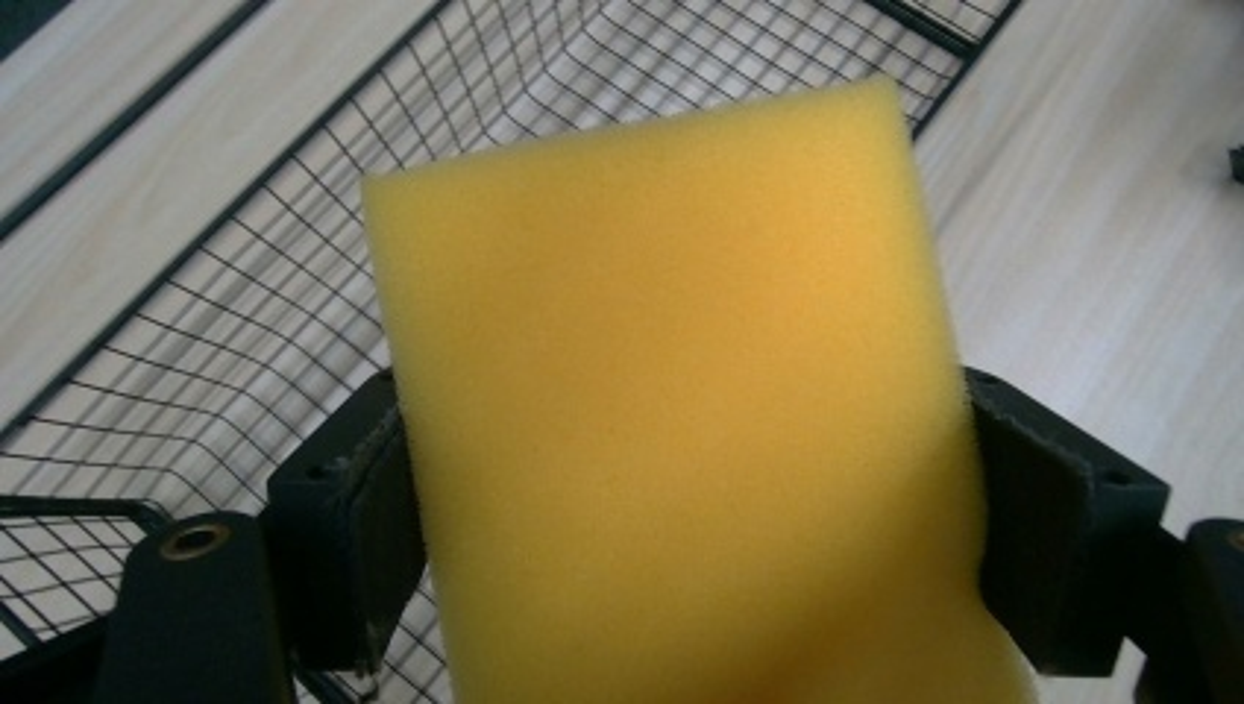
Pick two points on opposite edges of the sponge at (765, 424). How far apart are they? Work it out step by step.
Physical span: about 6.8 cm
Opposite edges: (421, 489), (963, 387)
Span in the image = sqrt((963 - 421)^2 + (489 - 387)^2) = 552 px
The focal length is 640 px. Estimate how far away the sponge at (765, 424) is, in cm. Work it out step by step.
Distance from the camera = focal length * physical span / span in the image = 640 * 6.8 / 552 = 7.9 cm
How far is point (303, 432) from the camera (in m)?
0.246
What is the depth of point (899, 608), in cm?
7.6
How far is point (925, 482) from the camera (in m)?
0.076
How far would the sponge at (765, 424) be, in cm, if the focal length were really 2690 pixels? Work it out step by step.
Distance from the camera = focal length * physical span / span in the image = 2690 * 6.8 / 552 = 33.1 cm
